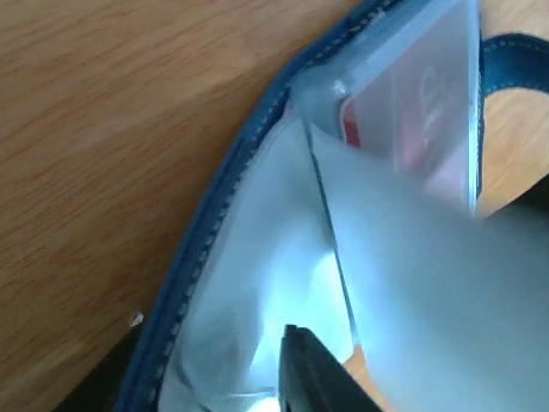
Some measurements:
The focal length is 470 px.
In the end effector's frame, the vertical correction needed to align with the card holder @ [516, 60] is 44mm up.
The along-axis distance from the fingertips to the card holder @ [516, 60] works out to 82mm.
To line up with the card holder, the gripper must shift right.
